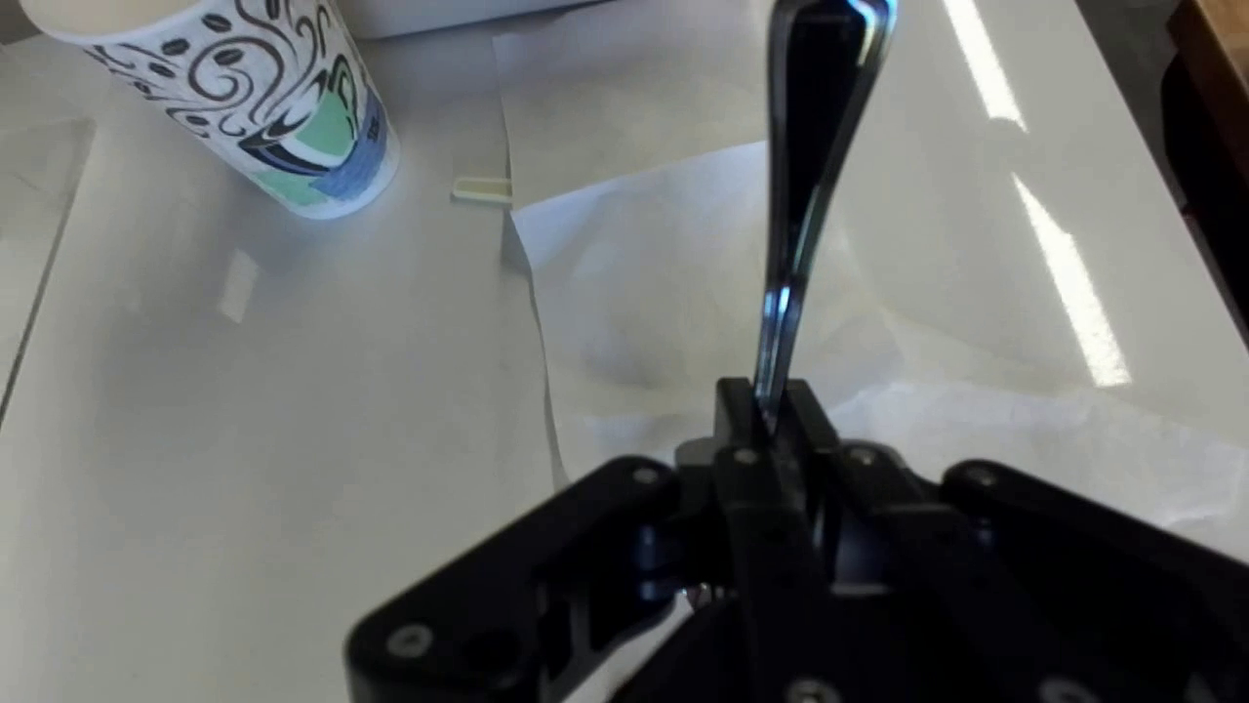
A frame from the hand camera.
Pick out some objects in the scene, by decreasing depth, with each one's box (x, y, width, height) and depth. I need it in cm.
white paper napkin: [495, 0, 277, 207], 31.4 cm
white paper napkin: [512, 144, 737, 387], 27.3 cm
patterned paper cup: [49, 0, 350, 219], 24.4 cm

